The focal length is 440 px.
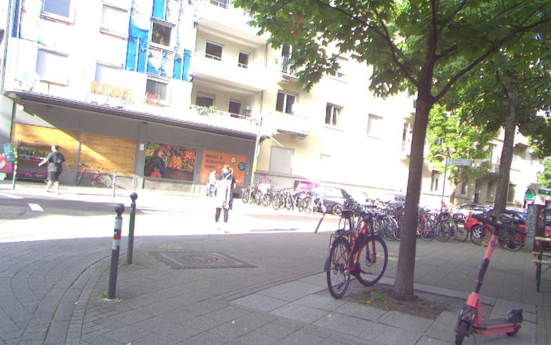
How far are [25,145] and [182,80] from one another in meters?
8.05

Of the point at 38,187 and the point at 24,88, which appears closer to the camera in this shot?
the point at 38,187

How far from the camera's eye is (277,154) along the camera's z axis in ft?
91.6

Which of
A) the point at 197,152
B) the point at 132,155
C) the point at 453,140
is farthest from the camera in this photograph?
the point at 453,140

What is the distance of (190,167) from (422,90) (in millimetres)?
20772

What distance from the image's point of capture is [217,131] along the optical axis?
23.7 metres

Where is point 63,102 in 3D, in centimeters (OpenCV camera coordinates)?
(-898, -283, 1988)

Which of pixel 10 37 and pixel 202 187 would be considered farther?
pixel 202 187

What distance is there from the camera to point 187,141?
80.9ft

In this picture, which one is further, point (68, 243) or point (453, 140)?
point (453, 140)

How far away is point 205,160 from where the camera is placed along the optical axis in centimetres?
2526

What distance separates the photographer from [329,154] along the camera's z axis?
3020 centimetres

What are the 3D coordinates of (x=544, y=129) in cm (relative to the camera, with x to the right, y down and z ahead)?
(993, -153, 1565)

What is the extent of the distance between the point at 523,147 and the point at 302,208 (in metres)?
32.5

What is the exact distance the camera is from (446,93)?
5.05 m

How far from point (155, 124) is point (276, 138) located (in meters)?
7.50

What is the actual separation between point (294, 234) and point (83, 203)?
680 centimetres

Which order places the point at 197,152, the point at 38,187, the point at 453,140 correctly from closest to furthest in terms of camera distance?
the point at 38,187
the point at 197,152
the point at 453,140

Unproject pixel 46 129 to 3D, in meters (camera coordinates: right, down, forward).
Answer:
(-10.31, -1.83, 21.11)

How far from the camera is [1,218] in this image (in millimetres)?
9604

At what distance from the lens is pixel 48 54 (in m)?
21.2

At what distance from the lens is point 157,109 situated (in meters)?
23.8

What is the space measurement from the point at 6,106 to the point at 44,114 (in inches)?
56.9
